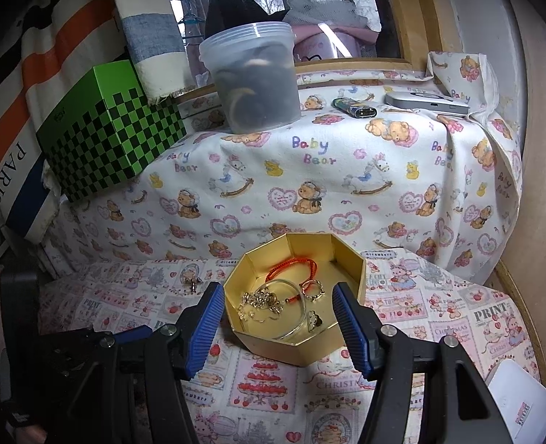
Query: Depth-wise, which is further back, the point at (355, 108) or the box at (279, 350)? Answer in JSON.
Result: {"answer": "point at (355, 108)"}
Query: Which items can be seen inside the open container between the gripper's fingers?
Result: Red cord, silver-coloured bangle, small jewellery pieces
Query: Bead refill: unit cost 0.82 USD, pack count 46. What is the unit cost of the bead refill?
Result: 0.82 USD
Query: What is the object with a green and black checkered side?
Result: A box
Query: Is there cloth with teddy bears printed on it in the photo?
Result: Yes, there is cloth printed with teddy bears.
